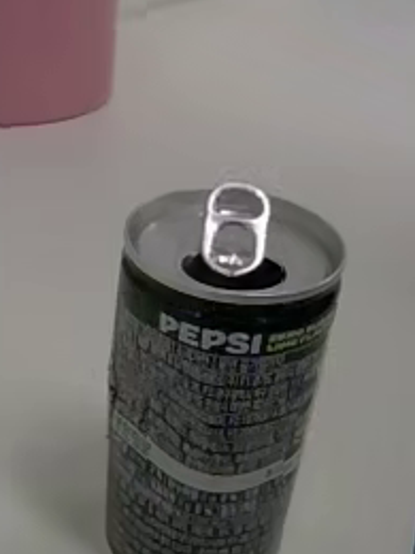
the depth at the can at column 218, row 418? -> I'd estimate 19.4 cm.
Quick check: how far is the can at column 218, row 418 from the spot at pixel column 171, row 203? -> That's roughly 5.5 cm.
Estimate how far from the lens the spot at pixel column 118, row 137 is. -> Looks like 52.3 cm.
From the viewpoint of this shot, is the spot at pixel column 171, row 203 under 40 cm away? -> yes
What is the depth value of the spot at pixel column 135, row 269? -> Around 18.9 cm.
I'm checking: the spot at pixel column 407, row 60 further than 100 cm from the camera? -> no
